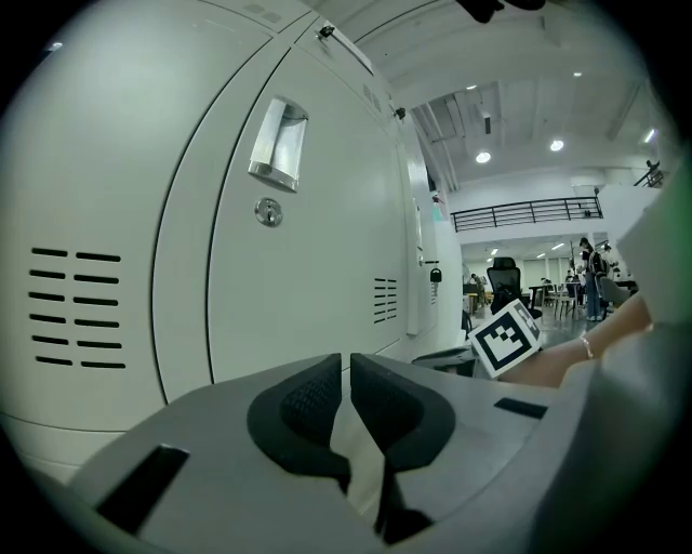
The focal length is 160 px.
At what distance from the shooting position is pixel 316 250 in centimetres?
14.0

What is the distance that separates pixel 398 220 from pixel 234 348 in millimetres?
294

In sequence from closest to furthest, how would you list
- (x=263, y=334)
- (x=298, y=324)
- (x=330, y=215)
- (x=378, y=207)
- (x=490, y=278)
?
1. (x=263, y=334)
2. (x=298, y=324)
3. (x=330, y=215)
4. (x=378, y=207)
5. (x=490, y=278)

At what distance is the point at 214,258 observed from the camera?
0.267 feet

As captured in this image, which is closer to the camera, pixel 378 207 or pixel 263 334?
pixel 263 334

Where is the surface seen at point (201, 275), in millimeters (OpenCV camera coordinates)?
(-82, 0, 76)

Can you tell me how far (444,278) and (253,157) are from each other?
0.605 metres

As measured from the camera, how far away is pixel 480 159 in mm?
3765

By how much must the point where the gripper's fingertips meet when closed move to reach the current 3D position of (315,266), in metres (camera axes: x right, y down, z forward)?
(-0.034, -0.061, 0.028)

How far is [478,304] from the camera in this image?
367.3cm

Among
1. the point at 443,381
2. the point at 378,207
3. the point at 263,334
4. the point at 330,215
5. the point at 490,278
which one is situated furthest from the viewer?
the point at 490,278

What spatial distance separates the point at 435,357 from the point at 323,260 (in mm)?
254

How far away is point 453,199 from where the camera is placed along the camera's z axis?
16.947ft

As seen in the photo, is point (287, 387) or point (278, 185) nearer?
point (287, 387)

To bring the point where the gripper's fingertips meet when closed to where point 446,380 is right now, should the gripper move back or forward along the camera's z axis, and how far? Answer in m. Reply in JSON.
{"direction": "back", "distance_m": 0.046}

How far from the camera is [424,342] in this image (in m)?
0.374

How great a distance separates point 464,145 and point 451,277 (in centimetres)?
587.3

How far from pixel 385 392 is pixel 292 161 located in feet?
0.587

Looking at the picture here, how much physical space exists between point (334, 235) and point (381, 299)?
0.112 meters

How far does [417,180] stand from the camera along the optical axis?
0.419m

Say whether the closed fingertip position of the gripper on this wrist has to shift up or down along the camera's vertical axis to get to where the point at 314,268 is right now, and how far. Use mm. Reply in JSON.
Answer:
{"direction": "up", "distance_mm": 59}

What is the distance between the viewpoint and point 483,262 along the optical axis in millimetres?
4722

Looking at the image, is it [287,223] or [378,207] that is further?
[378,207]

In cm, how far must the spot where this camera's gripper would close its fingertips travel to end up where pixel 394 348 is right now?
16.7

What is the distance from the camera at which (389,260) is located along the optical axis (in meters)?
0.243

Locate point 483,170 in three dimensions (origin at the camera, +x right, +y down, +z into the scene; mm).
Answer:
(4826, -3667, 4098)

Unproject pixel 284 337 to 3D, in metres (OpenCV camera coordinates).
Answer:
(-0.045, 0.046, 0.113)
